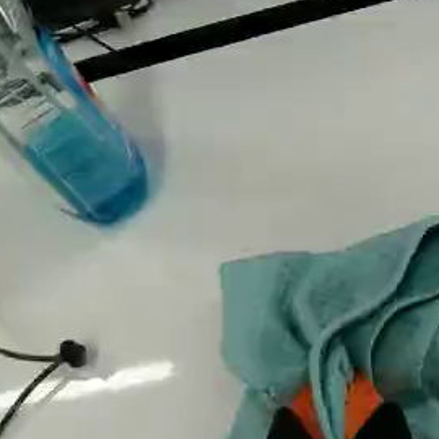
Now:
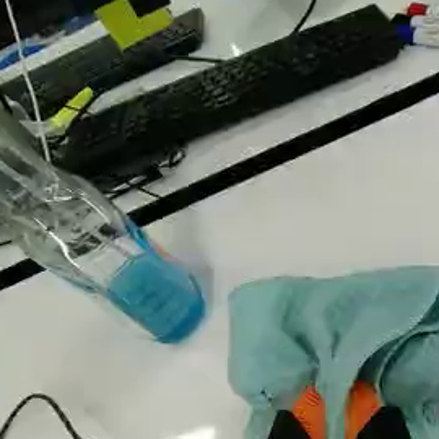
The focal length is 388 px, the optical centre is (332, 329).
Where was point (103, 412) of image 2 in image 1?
[1, 297]
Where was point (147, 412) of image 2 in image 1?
[57, 305]
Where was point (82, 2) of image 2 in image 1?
out of view
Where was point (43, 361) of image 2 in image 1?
out of view
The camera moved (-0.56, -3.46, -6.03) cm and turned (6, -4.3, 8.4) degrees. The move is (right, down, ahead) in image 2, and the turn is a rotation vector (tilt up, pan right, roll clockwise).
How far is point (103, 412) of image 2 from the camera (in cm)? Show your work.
Same point in image 1: (1, 297)
Lens distortion: too large to triangulate
Estimated depth ≈ 34.4 cm
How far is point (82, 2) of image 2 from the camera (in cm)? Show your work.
Same point in image 1: out of view, so can't triangulate
Estimated depth ≈ 40.3 cm
